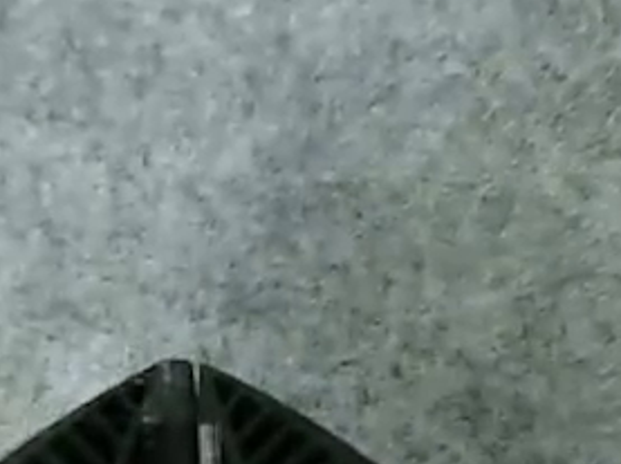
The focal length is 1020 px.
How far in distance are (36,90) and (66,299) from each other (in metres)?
0.027

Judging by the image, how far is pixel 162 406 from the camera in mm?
119

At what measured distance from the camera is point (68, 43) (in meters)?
0.121

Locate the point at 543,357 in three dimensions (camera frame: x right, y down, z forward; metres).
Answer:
(0.031, 0.017, 0.142)

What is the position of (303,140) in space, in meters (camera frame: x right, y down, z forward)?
(-0.001, -0.012, 0.129)

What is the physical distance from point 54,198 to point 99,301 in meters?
0.015

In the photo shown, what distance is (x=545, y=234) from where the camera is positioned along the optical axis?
0.137 metres

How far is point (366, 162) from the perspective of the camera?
131 millimetres

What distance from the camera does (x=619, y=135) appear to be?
13.4cm

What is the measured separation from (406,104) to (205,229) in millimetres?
30

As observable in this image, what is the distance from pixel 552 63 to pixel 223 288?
1.98 inches

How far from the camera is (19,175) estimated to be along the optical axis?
0.125m

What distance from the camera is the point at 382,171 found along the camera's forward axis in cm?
13.1

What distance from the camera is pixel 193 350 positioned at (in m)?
0.135

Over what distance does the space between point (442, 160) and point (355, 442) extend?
0.041 m

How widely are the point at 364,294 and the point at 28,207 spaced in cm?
4.5

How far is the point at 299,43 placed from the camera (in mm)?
125

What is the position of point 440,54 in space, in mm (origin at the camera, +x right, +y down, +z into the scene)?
(16, -22, 128)
